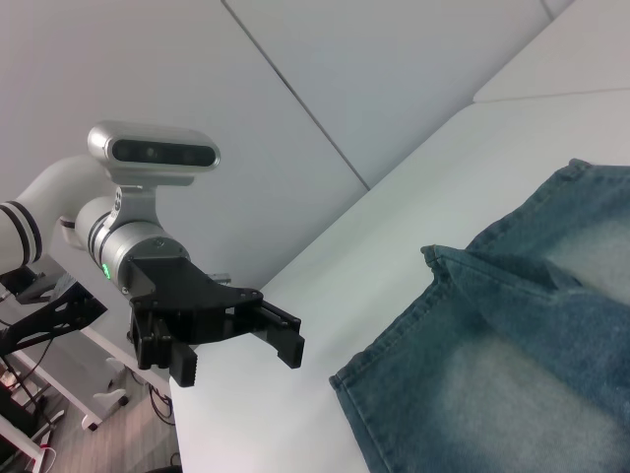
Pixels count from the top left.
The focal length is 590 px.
Input: Is it the surface at <560, 125> or the surface at <176, 30> that's closer to the camera?
Output: the surface at <560, 125>
Input: Is it the surface at <615, 430> or the surface at <437, 86> that's closer to the camera?
Output: the surface at <615, 430>
Input: Is it the surface at <447, 444> or the surface at <201, 95> that's closer to the camera?
Output: the surface at <447, 444>
Input: How far back from the lens is the surface at <204, 352>? A rough figure will do.
Output: 0.82m
Input: how far is the surface at <176, 30> from the surface at <560, 125> in real life
A rough figure will do.
Output: 0.48m
